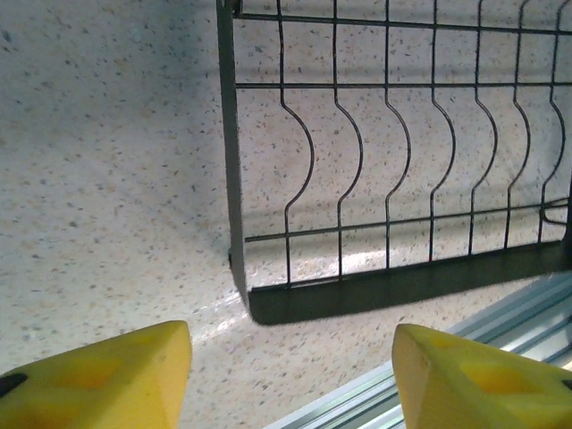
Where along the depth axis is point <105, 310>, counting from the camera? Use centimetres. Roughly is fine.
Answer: about 22 cm
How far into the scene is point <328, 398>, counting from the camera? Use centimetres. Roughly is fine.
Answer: about 27 cm
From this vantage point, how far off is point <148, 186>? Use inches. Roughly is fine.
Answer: about 8 in
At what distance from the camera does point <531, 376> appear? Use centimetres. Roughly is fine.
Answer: about 6 cm
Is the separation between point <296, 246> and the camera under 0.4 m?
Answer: yes
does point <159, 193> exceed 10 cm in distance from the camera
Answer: yes
